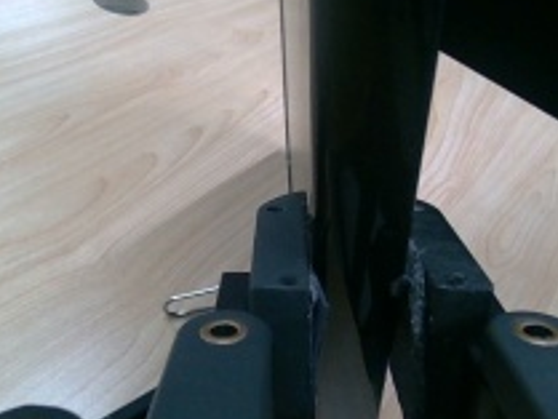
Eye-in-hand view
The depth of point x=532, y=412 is 6 centimetres.
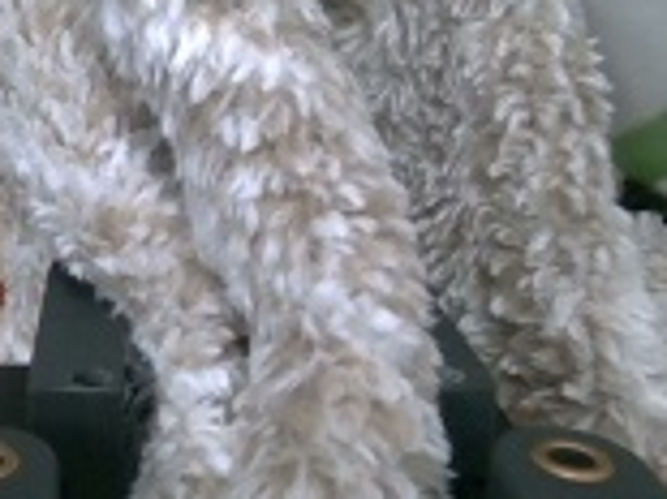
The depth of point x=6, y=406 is 8 centimetres.
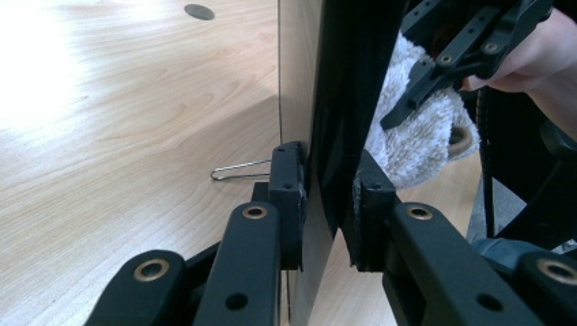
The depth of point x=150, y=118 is 31 centimetres.
